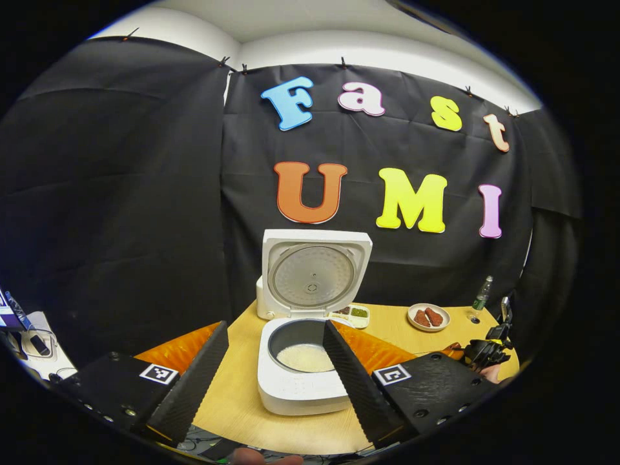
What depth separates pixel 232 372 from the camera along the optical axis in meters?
0.376

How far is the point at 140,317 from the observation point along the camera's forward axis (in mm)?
520

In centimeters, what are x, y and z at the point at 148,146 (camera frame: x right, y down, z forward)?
(-55.3, -35.6, 49.9)

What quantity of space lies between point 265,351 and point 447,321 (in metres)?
0.695

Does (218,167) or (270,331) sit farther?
(218,167)

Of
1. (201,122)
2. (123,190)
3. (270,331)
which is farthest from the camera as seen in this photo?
(201,122)

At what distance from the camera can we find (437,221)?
817 mm

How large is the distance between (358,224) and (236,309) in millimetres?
818

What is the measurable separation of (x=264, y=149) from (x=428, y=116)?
2.718 feet

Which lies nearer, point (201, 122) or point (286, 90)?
point (201, 122)

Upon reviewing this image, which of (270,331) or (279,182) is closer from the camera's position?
(270,331)

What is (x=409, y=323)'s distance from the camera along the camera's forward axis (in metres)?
0.645

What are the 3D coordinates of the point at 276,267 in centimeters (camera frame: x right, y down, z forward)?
(-6.8, 8.1, 41.6)

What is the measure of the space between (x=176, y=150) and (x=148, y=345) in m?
0.920

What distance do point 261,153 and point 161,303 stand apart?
85.6cm

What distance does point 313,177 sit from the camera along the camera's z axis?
2.850ft

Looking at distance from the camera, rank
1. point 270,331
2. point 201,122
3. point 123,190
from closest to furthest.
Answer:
point 270,331 < point 123,190 < point 201,122

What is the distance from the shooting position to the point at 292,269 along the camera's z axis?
1.406 ft

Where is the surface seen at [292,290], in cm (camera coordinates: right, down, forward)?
(-3.7, 15.4, 45.8)

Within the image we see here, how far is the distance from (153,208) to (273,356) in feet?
2.166

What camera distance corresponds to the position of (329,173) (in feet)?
2.813

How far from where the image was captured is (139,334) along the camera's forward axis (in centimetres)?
50.2

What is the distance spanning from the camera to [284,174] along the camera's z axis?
0.875 meters
